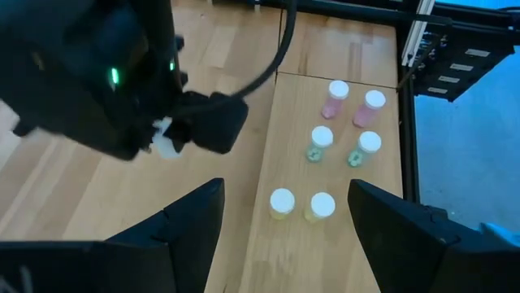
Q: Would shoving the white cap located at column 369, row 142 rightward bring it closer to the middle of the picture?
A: no
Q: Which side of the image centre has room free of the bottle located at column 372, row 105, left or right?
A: left
